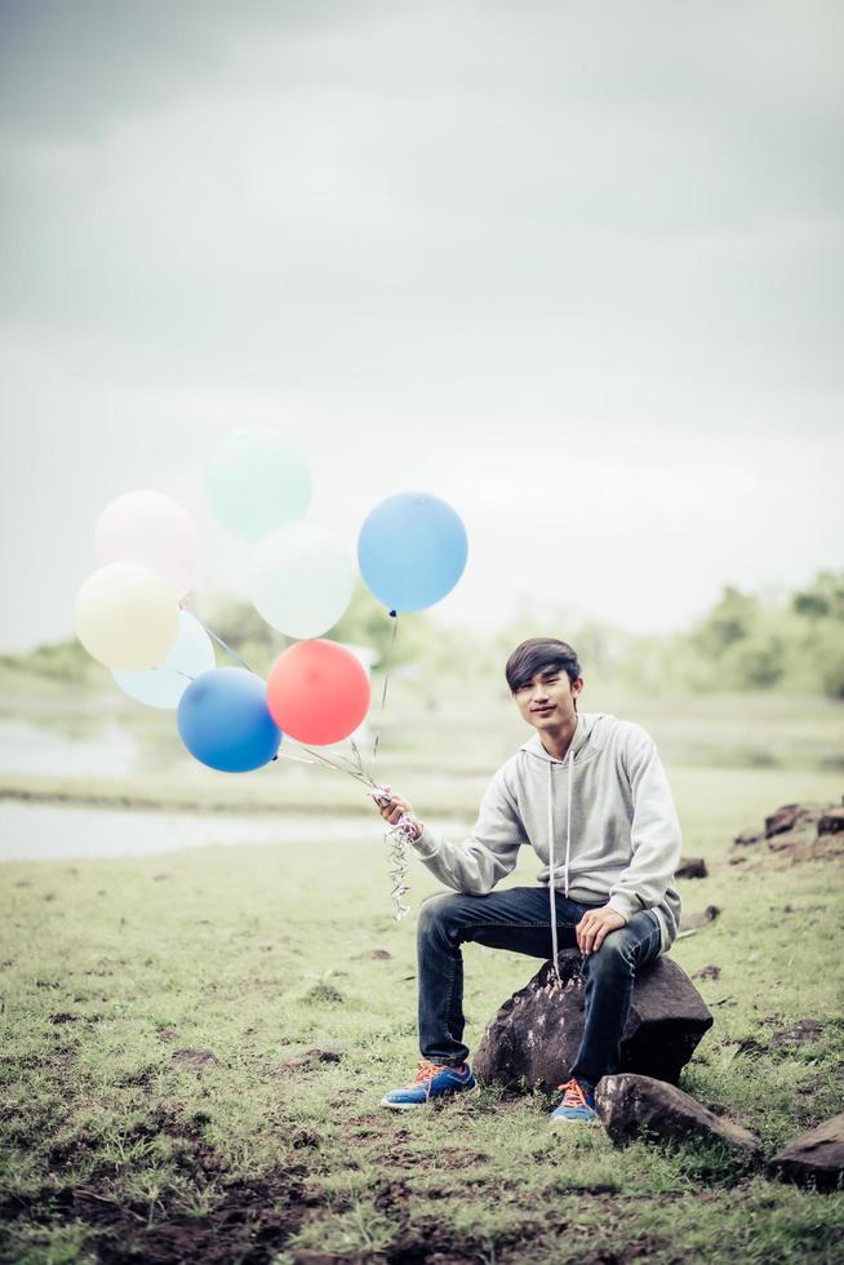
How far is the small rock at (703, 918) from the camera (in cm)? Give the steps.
Edge pixels: (681, 928), (721, 910)
Real size ≈ 29.6 cm
Size in the image = √((721 − 681)² + (928 − 910)²) = 44 px
Focal length ≈ 1070 px
Depth = focal length × real size ÷ size in the image = 1070 × 29.6 ÷ 44 = 719.8 cm
